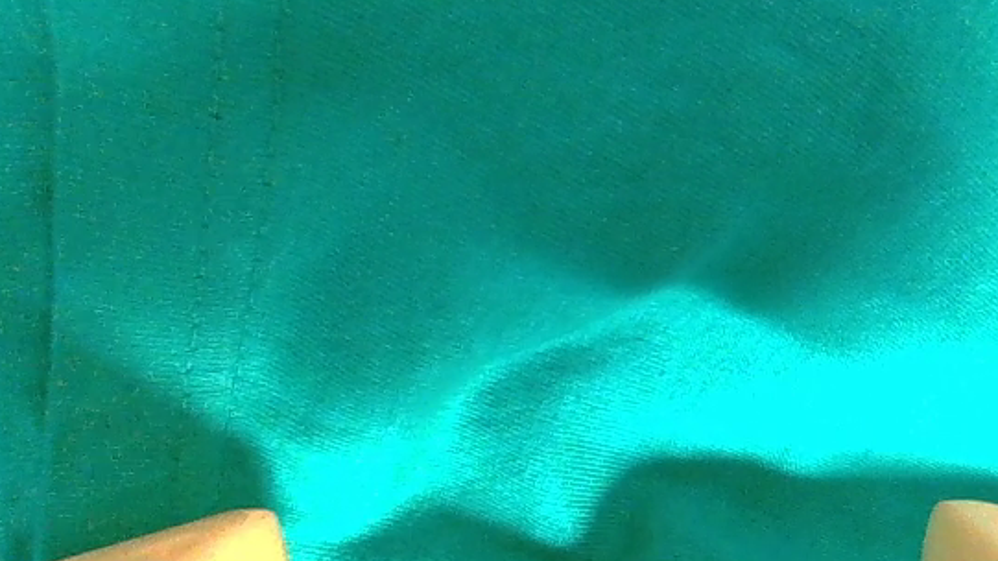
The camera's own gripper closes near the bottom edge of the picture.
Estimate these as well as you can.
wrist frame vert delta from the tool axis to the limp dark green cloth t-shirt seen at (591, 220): 4 cm up
